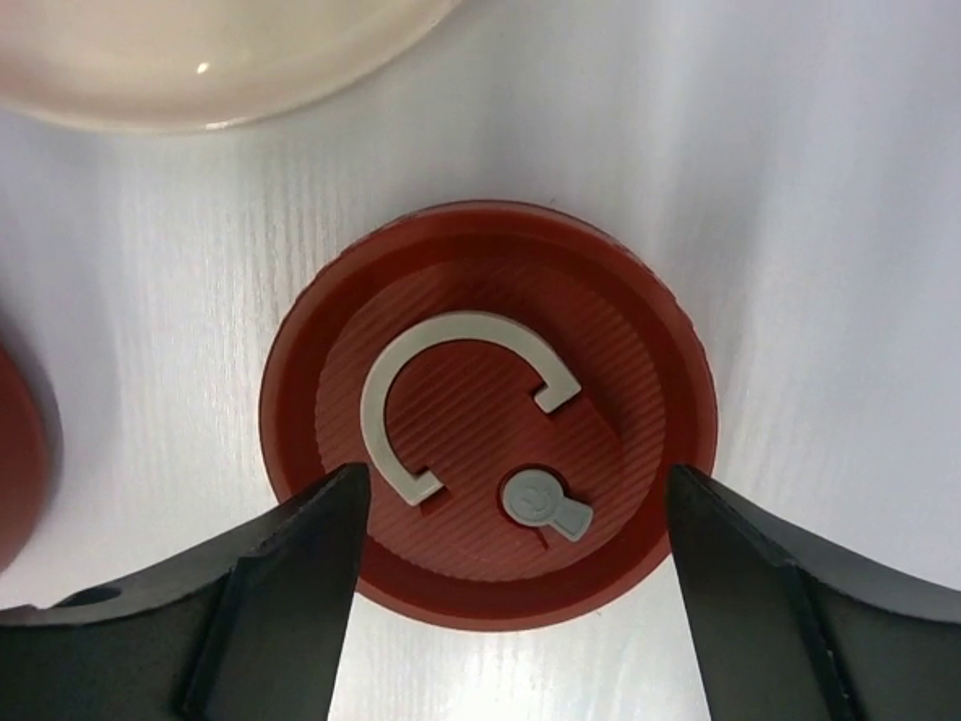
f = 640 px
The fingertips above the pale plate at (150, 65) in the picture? No.
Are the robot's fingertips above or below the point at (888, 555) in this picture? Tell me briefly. In the picture, the robot's fingertips are above the point at (888, 555).
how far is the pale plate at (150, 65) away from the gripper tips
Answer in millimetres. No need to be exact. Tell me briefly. My estimate: 122 millimetres.
